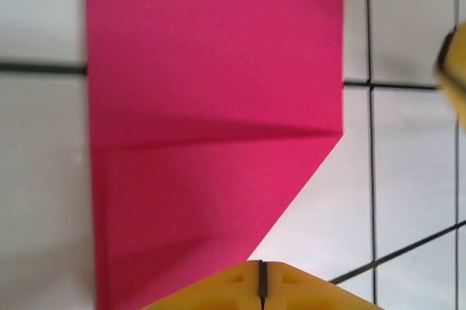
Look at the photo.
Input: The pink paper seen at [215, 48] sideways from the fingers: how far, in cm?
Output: 1.8 cm to the left
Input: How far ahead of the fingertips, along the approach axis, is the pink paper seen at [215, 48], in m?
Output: 0.061 m
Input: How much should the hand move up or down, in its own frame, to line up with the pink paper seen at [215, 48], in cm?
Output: 5.4 cm up
